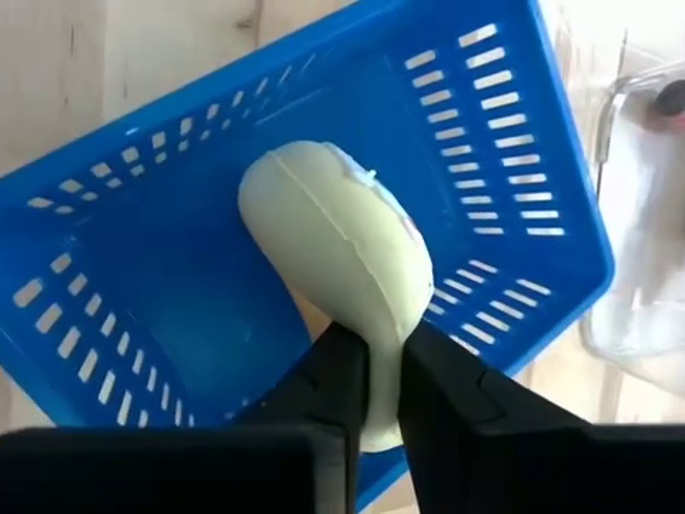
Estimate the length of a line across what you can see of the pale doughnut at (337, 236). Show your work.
Actual size ≈ 2.6 cm
Opposite edges: (316, 307), (427, 250)
Size in the image = √((427 − 316)² + (307 − 250)²) = 125 px
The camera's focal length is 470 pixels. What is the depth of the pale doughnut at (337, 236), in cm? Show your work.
Distance = focal length × actual size / size in the image = 470 × 2.6 / 125 = 9.8 cm
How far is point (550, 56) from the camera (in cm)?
13.0
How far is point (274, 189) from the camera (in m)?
0.098
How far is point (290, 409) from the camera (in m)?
0.062
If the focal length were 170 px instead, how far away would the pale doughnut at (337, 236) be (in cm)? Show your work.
Distance = focal length × actual size / size in the image = 170 × 2.6 / 125 = 3.5 cm
